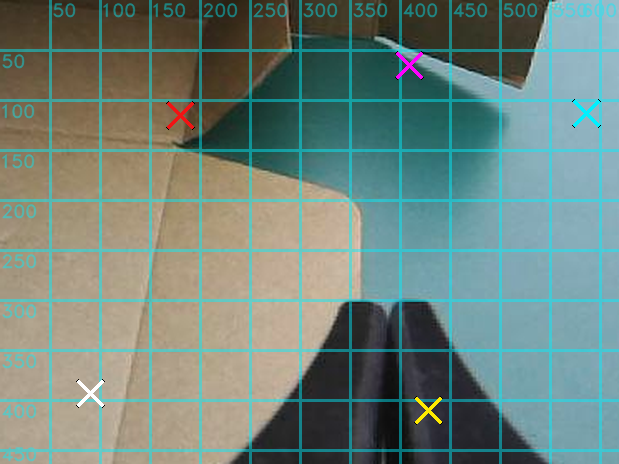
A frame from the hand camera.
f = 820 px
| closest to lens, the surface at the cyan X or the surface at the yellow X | surface at the yellow X |
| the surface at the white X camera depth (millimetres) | 316 |
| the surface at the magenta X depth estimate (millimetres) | 433 |
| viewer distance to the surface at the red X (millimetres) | 394 |
